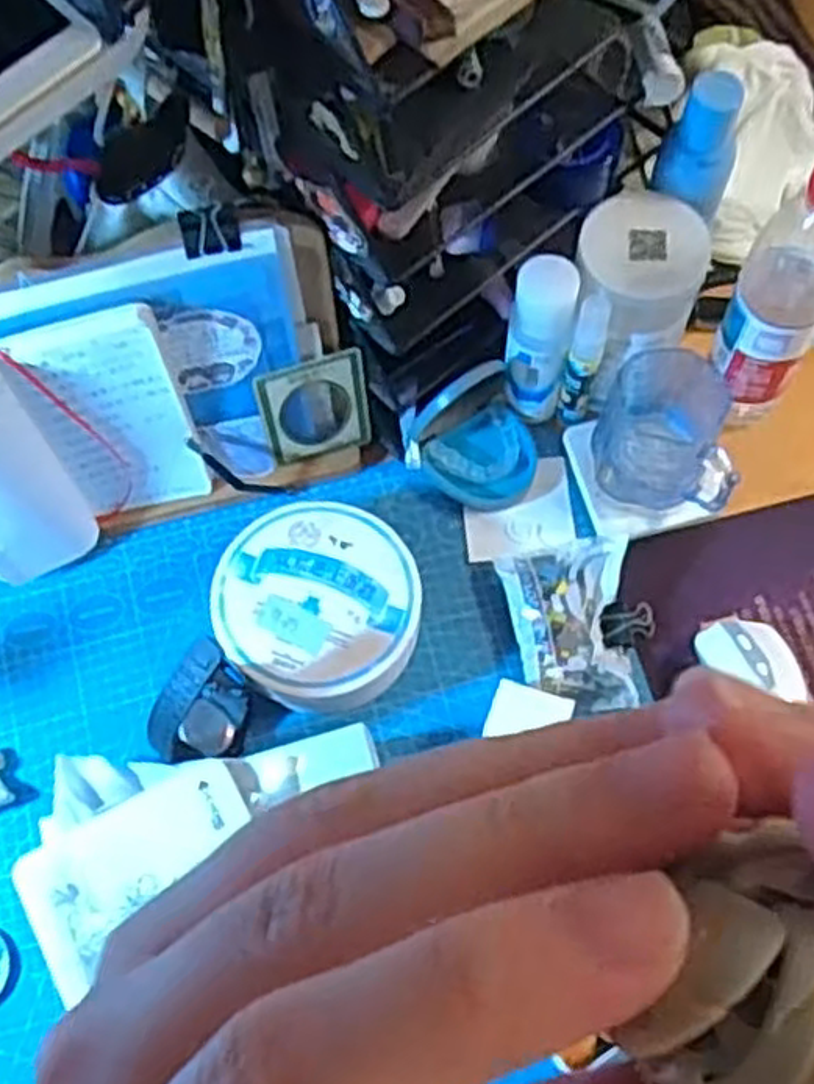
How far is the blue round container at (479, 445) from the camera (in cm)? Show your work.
Edge pixels: (453, 380), (506, 508)
True size ~ 10.1 cm
Size in pixels = sqrt((506 - 453)**2 + (508 - 380)**2) = 139 px
Focal length ~ 1020 px
Distance = focal length * true size / size in pixels = 1020 * 10.1 / 139 = 74.1 cm
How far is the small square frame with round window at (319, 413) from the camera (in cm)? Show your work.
Edge pixels: (262, 420), (367, 394)
True size ~ 7.6 cm
Size in pixels = sqrt((367 - 262)**2 + (420 - 394)**2) = 108 px
Distance = focal length * true size / size in pixels = 1020 * 7.6 / 108 = 71.8 cm
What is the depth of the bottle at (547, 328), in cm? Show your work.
Edge pixels: (555, 254), (528, 421)
True size ~ 12.0 cm
Size in pixels = sqrt((555 - 528)**2 + (421 - 254)**2) = 169 px
Distance = focal length * true size / size in pixels = 1020 * 12.0 / 169 = 72.4 cm
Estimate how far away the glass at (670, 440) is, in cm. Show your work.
Edge pixels: (689, 349), (624, 505)
True size ~ 12.2 cm
Size in pixels = sqrt((689 - 624)**2 + (505 - 349)**2) = 169 px
Distance = focal length * true size / size in pixels = 1020 * 12.2 / 169 = 73.6 cm
